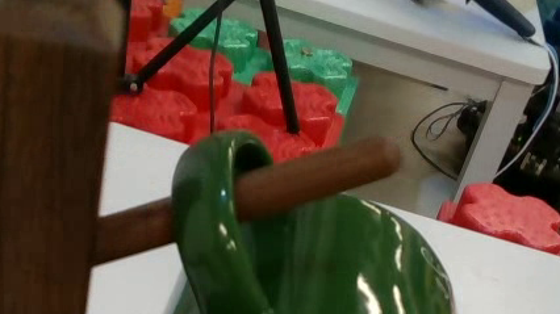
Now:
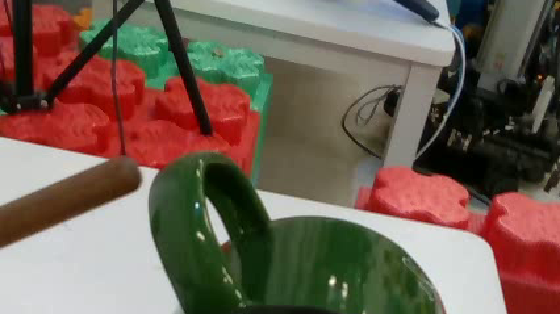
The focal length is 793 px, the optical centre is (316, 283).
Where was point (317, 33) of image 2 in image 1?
[410, 40]
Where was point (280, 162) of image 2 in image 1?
hidden
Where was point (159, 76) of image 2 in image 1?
[246, 71]
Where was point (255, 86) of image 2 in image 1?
[341, 88]
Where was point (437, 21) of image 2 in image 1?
[532, 38]
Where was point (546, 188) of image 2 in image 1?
out of view
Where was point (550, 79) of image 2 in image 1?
out of view
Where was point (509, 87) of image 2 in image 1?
out of view
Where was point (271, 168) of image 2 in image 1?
hidden
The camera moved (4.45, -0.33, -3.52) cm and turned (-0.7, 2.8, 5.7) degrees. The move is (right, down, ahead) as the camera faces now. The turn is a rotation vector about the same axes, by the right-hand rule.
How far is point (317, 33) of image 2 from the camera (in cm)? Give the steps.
Same point in image 1: (410, 40)
Lens distortion: small
Without the rotation = (410, 40) rotated by (0.7, -2.8, -5.7) degrees = (346, 24)
Disparity in x = 346 - 317 = 29 px
Pixels from centre = 346 - 316 = 30 px
Depth = (focal length × move right - pixels from centre × move ahead) / disparity = (793 × 4.45 - 30 × (-3.52)) / 29 = (3528.85 - (-105.6)) / 29 = 3634.45 / 29 = 125.3 cm
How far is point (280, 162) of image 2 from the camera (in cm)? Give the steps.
Same point in image 1: hidden, so can't triangulate
Depth ≈ 213.0 cm
